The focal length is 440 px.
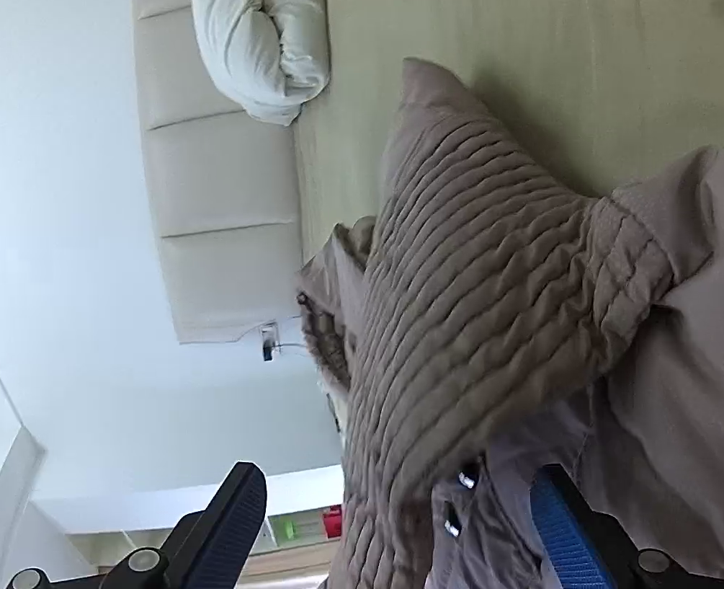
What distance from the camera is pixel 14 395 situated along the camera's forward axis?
185.6 cm

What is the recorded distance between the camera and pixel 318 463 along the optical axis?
1.937 meters

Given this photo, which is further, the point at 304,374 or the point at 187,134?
the point at 304,374

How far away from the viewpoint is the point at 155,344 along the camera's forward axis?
1.899m

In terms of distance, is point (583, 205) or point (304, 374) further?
point (304, 374)

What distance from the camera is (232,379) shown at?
2048mm

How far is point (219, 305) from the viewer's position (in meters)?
1.771

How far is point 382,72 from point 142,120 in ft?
4.594

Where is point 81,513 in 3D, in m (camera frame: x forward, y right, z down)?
(1.791, -1.485, 1.042)

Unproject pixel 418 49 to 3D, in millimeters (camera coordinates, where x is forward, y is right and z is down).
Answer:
(281, 35, -173)

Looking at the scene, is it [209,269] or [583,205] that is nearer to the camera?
[583,205]

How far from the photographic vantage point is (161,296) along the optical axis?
182.0 cm

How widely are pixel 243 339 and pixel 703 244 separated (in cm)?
199.1

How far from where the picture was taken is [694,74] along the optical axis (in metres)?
0.078

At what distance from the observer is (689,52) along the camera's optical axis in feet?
0.255

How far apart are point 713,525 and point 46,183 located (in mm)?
2111

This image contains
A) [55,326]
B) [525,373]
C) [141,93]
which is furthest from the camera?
[55,326]

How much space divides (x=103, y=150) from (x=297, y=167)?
814 millimetres

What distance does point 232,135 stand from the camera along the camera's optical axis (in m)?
1.486

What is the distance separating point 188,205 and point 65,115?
0.708 meters

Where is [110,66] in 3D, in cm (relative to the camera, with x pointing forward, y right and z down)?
(139.6, -98.1, -91.8)

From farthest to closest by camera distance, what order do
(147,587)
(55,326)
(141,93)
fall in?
(55,326)
(141,93)
(147,587)

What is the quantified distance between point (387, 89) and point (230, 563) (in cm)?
38.0
